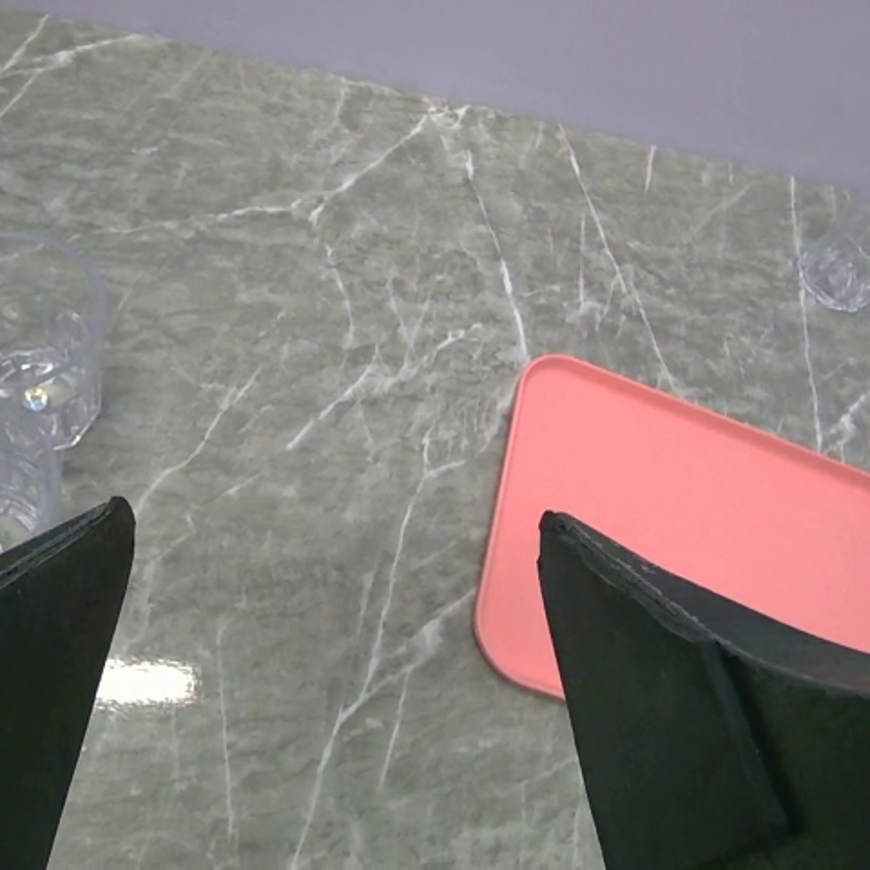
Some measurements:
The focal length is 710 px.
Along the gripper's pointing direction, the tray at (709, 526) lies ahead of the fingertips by 0.168 meters.
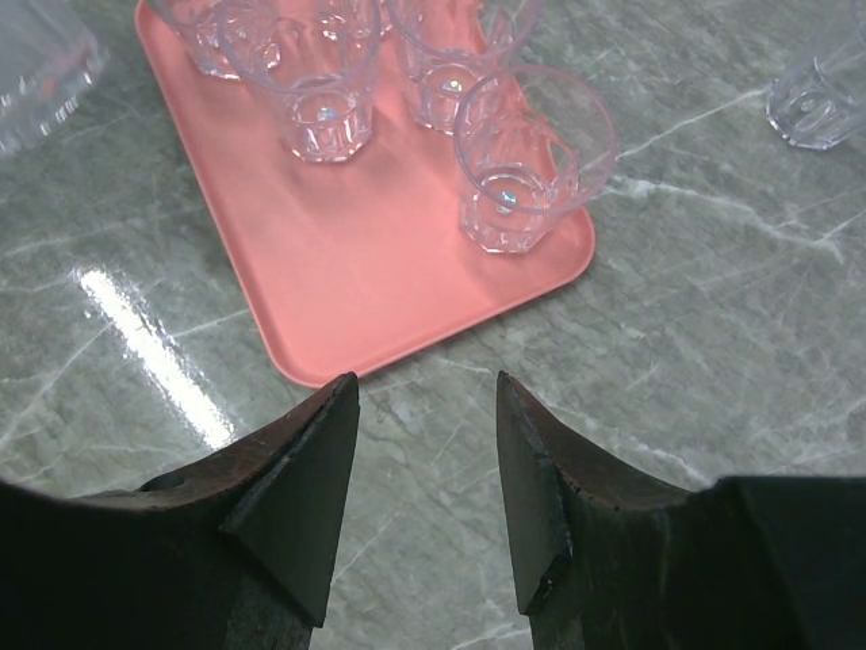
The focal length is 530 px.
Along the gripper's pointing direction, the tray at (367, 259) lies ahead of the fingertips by 0.169 meters.
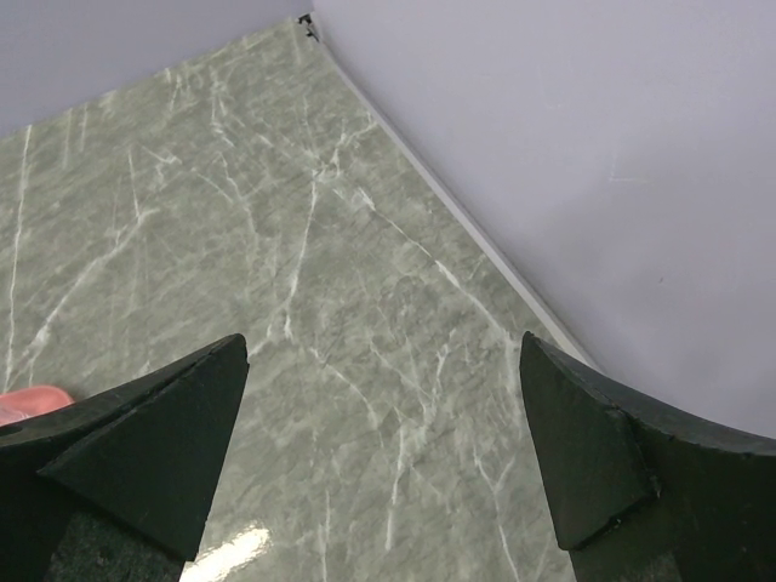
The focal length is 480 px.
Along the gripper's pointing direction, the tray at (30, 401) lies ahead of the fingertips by 0.088 meters.
